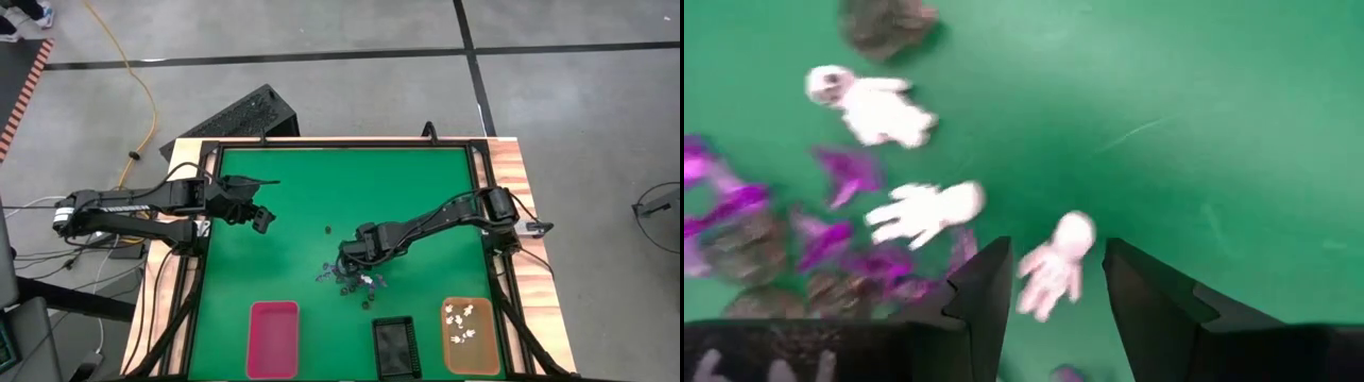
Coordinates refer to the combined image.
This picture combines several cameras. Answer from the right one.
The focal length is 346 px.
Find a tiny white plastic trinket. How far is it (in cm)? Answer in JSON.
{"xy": [1051, 263], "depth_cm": 11.2}
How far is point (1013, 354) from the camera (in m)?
0.125
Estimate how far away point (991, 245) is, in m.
0.096
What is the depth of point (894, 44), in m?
0.104
